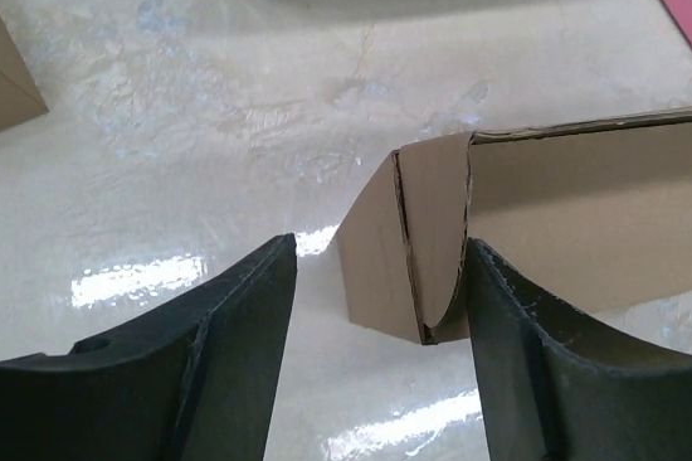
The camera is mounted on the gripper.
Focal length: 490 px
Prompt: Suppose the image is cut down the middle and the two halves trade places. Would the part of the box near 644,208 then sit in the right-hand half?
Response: no

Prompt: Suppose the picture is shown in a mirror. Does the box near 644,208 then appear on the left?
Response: yes

